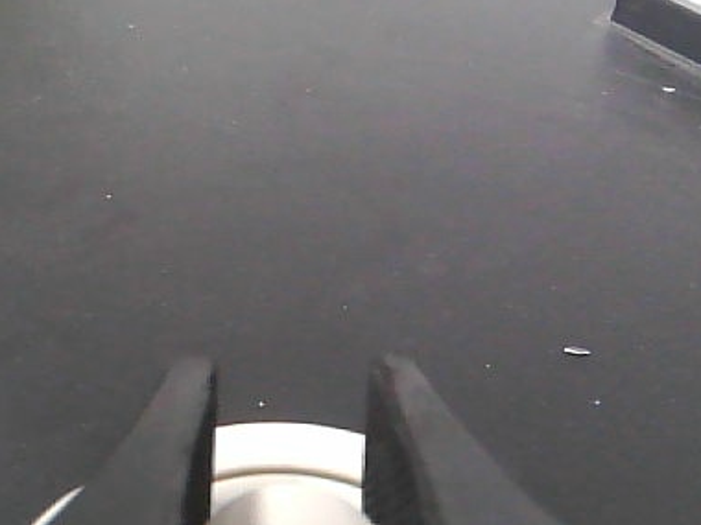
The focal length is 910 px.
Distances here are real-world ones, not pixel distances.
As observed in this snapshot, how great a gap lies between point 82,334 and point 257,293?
0.058m

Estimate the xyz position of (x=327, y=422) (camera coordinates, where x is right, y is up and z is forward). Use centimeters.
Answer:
(-0.7, -4.5, 26.0)

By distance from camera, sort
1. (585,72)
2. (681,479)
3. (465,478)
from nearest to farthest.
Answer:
(465,478) → (681,479) → (585,72)

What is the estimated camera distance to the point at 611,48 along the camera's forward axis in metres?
0.494

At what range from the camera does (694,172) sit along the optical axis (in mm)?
394

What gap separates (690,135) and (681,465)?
20.4 centimetres

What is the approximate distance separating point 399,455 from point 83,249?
9.35 inches

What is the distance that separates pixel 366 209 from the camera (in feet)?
1.145

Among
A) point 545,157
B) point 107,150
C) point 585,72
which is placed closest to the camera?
point 107,150

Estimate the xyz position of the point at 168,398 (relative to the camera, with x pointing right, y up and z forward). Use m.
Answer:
(-0.021, -0.016, 0.105)

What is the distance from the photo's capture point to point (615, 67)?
18.67 inches

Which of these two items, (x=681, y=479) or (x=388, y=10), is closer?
(x=681, y=479)

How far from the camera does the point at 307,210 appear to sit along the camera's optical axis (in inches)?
13.56

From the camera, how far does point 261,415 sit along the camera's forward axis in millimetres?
261

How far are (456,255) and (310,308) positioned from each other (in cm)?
6.3

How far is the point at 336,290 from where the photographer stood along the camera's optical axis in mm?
308

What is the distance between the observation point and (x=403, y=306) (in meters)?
0.304

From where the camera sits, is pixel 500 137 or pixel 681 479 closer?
pixel 681 479

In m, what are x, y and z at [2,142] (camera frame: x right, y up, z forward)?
(-0.143, 0.049, 0.365)

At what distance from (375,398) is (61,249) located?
0.225m

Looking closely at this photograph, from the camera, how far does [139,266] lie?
30.8 cm

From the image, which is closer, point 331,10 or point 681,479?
point 681,479

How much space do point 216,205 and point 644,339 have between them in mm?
157
